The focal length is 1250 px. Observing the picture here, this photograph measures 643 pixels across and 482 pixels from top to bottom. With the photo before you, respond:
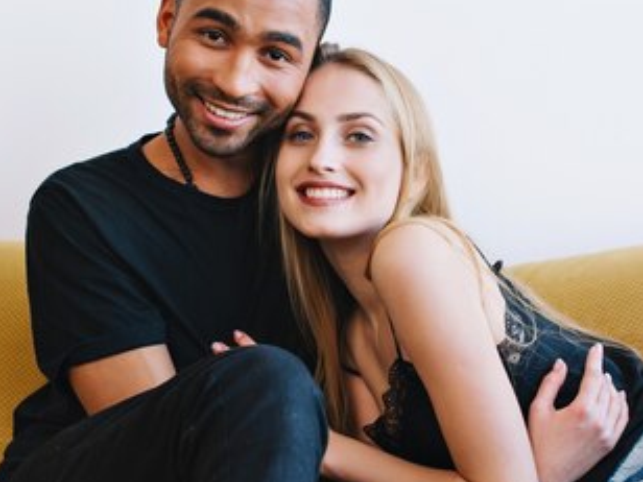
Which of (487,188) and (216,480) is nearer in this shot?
(216,480)

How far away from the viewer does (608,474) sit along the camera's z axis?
4.63 ft

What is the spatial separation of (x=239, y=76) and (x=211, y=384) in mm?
548

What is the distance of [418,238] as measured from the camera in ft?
4.65

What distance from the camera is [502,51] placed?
6.73 ft

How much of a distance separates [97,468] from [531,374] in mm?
535

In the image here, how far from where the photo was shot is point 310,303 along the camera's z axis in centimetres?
158

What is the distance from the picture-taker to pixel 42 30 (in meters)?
2.10

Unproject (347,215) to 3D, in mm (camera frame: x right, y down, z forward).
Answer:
(32, -30, 1506)

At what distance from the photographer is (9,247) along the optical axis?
187 cm

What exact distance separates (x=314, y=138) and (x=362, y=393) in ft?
1.09

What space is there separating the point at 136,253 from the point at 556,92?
0.84 meters

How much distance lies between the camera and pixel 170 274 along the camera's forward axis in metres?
1.56

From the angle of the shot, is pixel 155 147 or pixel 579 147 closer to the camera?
pixel 155 147

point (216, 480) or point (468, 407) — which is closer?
point (216, 480)

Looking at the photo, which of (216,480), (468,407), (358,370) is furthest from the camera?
(358,370)

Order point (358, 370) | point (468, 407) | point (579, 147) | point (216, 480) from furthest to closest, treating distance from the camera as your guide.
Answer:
1. point (579, 147)
2. point (358, 370)
3. point (468, 407)
4. point (216, 480)

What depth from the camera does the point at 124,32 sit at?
2.09m

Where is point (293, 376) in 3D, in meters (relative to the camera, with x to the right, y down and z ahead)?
(-0.02, 0.12, 1.10)

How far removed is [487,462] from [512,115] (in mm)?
845

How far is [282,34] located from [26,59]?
709 mm

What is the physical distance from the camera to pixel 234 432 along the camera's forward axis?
1052mm

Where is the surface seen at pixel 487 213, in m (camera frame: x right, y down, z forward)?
(0.28, -0.04, 2.06)
